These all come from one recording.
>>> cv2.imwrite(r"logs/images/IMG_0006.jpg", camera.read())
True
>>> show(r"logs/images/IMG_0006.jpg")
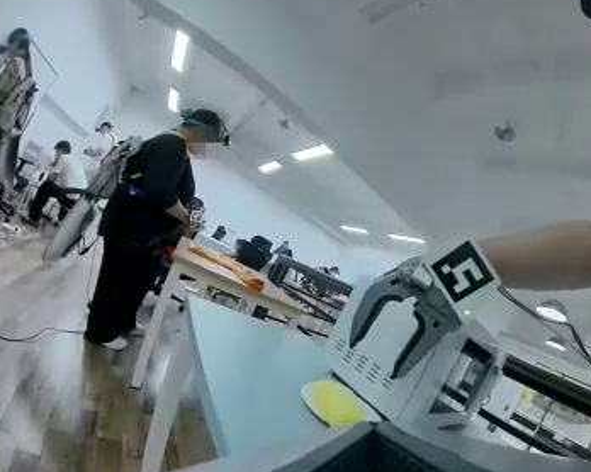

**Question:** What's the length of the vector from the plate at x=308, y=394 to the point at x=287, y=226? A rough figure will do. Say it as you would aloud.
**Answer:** six hundred sixty-nine centimetres

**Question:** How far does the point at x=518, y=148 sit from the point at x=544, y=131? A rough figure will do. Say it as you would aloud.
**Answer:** forty-two centimetres

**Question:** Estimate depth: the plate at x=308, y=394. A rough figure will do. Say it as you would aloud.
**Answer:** thirty-six centimetres

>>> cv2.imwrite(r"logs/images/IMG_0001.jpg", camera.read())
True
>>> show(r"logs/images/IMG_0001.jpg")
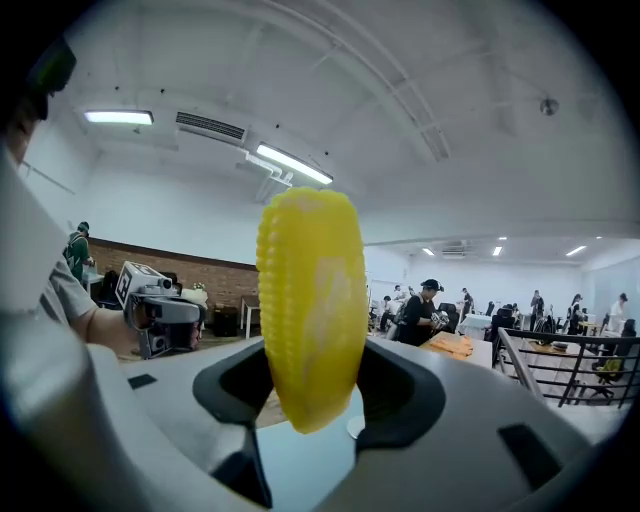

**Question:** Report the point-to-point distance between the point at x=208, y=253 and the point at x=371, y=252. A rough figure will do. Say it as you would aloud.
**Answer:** four hundred fifty-six centimetres

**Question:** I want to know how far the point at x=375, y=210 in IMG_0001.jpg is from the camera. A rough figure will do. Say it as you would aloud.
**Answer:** two hundred eighty centimetres

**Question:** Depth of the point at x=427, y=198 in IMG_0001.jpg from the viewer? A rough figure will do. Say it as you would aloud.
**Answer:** one hundred ninety-nine centimetres

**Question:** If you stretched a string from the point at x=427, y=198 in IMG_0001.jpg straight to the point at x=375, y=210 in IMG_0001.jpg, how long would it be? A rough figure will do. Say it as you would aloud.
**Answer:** one hundred one centimetres

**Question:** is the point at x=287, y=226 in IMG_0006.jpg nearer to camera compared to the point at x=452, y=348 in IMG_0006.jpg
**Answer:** no

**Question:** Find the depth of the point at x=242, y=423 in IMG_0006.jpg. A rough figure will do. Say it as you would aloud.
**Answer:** twenty-five centimetres

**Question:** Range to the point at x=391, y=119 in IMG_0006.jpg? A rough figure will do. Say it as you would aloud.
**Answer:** two hundred seventy centimetres

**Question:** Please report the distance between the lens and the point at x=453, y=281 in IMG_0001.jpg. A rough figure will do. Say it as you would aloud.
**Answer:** four hundred seventy-four centimetres

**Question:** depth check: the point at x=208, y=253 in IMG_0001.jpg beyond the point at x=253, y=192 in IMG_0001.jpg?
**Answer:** no

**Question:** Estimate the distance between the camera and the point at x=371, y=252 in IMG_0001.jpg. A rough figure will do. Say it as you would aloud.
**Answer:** four hundred ninety-one centimetres

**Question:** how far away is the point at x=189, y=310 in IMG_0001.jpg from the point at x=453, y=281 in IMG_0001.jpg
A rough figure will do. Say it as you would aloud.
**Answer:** seven hundred eighteen centimetres

